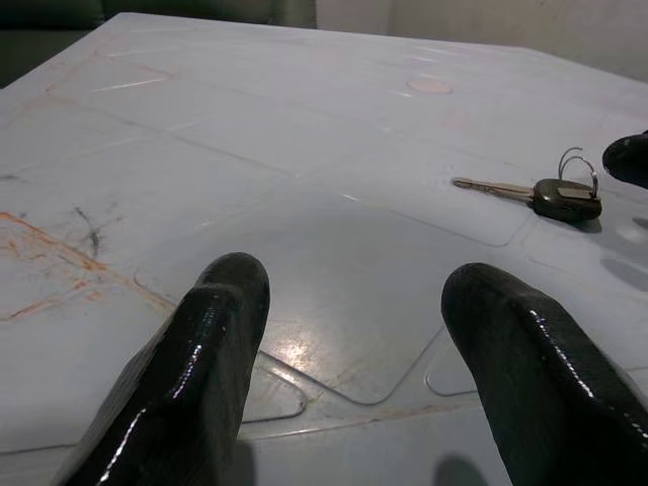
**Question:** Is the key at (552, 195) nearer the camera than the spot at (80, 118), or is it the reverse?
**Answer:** key at (552, 195)

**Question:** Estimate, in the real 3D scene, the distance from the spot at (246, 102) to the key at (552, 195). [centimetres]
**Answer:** 24.0

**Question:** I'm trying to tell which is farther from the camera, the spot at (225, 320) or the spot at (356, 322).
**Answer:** spot at (356, 322)

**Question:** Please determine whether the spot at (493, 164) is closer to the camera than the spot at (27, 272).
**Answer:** no

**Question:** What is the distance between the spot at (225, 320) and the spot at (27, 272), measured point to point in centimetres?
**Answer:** 12.5

